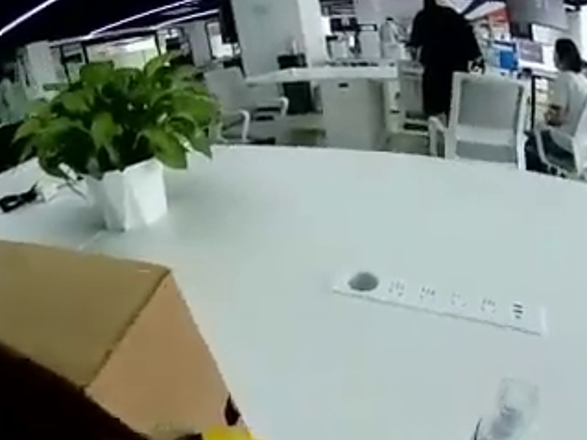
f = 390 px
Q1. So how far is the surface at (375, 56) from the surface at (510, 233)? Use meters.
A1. 4.959 m

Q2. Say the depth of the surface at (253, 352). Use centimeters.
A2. 39.5 cm

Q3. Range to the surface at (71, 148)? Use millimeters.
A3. 586 mm

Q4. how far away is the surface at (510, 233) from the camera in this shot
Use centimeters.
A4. 59.3 cm

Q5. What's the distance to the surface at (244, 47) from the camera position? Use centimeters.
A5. 530.1 cm

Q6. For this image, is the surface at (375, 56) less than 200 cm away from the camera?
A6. No

